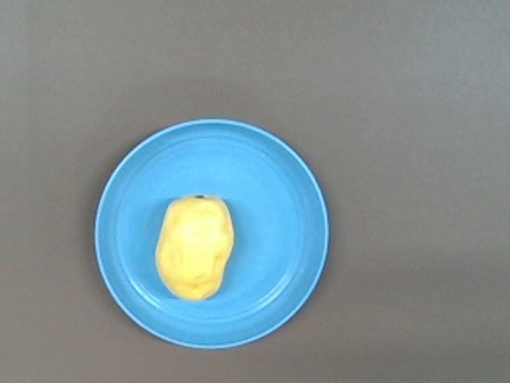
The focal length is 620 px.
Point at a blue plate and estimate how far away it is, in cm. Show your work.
Location: (229, 159)
Endpoints: (96, 233), (328, 233)
Span in pixels = 328 - 96 = 232 px
Real span ≈ 19.9 cm
Distance from the camera = focal length · real span / span in pixels = 620 · 19.9 / 232 = 53.2 cm
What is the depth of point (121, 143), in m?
0.526
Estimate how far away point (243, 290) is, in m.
0.557
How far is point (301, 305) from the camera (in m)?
0.545
